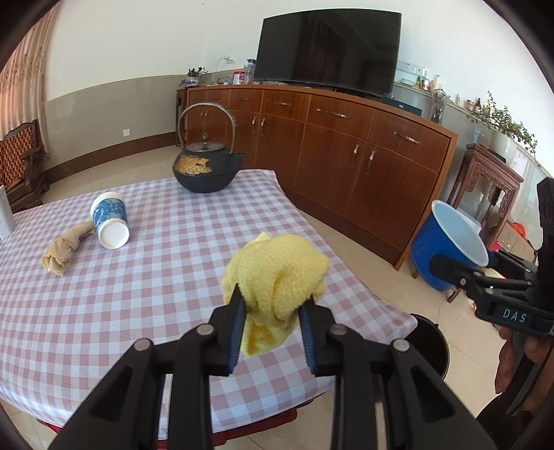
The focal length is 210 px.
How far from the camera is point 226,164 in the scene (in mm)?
402

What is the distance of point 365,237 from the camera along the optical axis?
3.568ft

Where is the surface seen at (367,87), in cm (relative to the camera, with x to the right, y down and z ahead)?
(57.5, -89.1, 93.6)

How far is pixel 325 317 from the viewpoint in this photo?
8.3cm

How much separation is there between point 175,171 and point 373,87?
1208 millimetres

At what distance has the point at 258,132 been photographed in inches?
52.47

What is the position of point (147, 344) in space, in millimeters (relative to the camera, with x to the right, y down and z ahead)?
(-46, 40, 61)

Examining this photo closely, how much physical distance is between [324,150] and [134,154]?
2.31 metres

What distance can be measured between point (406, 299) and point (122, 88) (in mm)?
3137

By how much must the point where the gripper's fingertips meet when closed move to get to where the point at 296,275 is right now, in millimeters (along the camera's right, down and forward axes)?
(12, -17, -36)

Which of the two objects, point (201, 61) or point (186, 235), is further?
point (201, 61)

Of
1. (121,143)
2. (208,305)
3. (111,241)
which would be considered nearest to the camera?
(208,305)

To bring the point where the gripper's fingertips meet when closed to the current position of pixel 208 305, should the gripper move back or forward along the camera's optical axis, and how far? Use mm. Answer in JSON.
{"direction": "forward", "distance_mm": 94}

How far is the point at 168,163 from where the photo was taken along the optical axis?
187.0 cm

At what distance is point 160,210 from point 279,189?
0.902 ft

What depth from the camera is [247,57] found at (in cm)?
156.0

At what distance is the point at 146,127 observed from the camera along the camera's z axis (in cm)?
203.0

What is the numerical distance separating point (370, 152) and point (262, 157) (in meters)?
0.76

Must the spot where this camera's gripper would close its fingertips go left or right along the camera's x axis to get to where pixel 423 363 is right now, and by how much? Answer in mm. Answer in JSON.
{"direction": "right", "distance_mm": 52}

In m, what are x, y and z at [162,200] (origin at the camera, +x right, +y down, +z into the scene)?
(-0.229, -0.076, 0.401)

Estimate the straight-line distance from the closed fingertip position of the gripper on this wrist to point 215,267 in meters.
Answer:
0.16

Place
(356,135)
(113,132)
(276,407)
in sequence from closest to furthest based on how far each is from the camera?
(276,407) < (356,135) < (113,132)

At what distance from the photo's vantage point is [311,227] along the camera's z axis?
373 mm

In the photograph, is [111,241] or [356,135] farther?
[356,135]

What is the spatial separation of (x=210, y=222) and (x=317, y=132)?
0.95 m

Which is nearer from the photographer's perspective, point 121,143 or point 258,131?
point 258,131

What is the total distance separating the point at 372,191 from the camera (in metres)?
0.96
